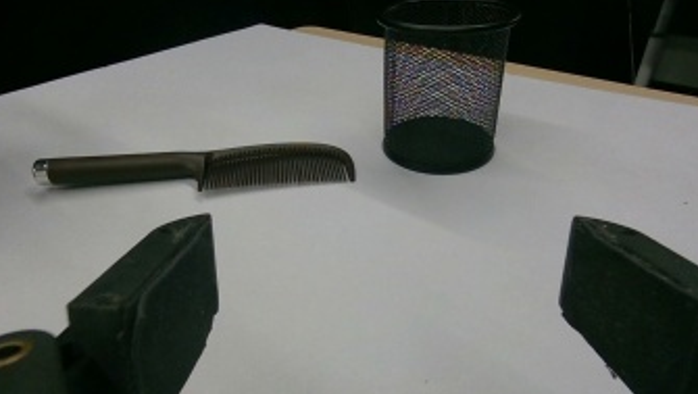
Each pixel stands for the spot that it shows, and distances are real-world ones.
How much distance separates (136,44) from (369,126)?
1.158 m

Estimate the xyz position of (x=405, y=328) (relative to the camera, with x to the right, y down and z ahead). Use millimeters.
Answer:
(26, 60, 205)

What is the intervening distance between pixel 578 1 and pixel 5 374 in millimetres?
1806

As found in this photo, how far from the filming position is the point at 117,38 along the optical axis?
1.241 meters

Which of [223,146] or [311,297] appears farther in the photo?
[223,146]

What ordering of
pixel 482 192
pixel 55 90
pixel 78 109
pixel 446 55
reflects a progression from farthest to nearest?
pixel 55 90
pixel 78 109
pixel 482 192
pixel 446 55

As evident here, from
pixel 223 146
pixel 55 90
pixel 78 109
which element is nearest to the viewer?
pixel 223 146

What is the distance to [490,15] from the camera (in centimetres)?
30.4

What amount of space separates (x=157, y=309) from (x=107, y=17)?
137.2 cm

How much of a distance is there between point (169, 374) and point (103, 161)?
280 millimetres

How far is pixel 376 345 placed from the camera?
0.198 m

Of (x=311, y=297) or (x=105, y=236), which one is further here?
(x=105, y=236)

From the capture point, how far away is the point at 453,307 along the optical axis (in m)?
0.214

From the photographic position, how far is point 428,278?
23.1 centimetres

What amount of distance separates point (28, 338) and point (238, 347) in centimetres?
14.6

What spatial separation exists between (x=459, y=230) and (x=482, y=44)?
0.358ft

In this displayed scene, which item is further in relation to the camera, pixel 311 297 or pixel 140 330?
pixel 311 297

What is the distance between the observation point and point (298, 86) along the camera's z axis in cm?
46.5

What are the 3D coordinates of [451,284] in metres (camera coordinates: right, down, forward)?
(0.051, 0.044, 0.226)

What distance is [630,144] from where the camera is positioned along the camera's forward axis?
13.27 inches

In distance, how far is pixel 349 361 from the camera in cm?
19.1

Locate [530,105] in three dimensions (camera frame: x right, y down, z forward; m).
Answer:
(0.162, -0.081, 0.405)

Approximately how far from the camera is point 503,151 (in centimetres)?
33.8
